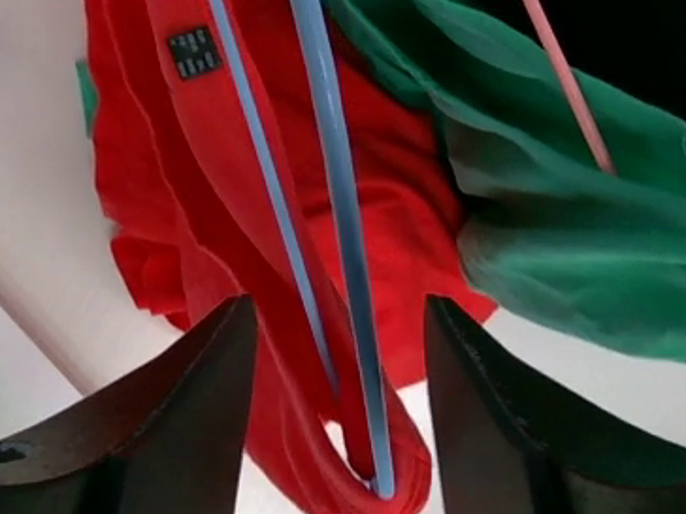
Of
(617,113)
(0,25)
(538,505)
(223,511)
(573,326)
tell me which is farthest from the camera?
(0,25)

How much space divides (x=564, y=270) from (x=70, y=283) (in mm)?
326

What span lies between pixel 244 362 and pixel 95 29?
0.382m

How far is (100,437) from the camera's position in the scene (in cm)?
8.0

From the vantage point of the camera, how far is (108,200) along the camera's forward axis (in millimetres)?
448

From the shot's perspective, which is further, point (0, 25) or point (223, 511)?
point (0, 25)

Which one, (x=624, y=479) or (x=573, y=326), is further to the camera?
(x=573, y=326)

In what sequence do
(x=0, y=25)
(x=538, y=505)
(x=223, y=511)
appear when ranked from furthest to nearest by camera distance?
(x=0, y=25), (x=223, y=511), (x=538, y=505)

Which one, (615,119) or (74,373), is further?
(74,373)

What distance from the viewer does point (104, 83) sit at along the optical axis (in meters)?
0.450

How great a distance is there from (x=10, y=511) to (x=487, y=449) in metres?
0.055

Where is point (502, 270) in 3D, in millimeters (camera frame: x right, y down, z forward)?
(68, 5, 316)

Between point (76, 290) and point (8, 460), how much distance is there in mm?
420

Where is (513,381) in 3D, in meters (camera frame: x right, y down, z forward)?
(0.023, 0.016, 0.099)

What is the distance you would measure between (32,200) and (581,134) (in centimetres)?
35.2

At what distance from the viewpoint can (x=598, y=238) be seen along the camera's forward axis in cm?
22.5

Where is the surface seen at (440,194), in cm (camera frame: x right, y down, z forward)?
(5.9, -3.8, 45.2)

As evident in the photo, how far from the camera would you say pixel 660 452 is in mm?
74

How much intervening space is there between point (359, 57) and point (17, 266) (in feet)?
0.813

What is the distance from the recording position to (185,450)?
9.0 cm

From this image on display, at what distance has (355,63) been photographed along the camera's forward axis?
446 mm

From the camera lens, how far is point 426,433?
523 mm

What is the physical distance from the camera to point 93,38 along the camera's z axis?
454 mm
